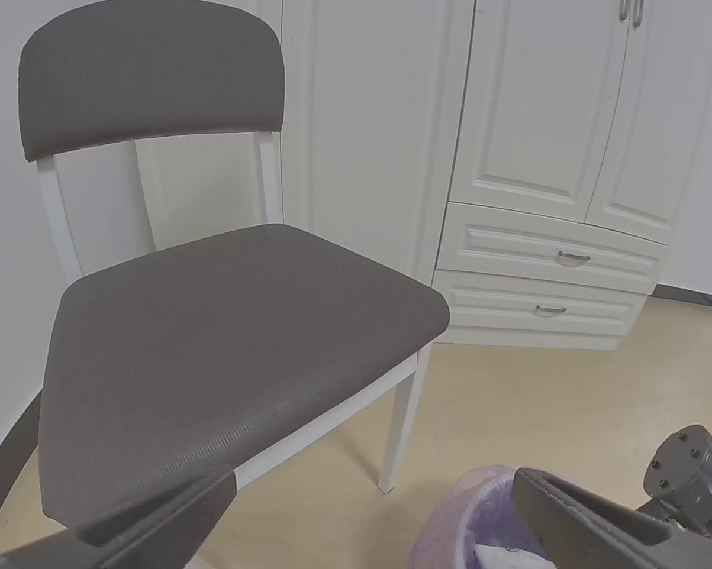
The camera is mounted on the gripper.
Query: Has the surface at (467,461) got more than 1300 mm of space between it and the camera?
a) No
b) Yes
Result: a
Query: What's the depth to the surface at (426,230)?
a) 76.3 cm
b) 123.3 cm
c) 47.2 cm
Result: a
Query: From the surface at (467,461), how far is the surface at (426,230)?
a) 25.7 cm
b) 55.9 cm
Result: b
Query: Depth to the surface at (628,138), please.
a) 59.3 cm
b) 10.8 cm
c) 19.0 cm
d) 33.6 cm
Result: a
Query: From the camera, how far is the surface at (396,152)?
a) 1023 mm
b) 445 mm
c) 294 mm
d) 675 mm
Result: d
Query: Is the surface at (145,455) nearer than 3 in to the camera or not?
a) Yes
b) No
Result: b
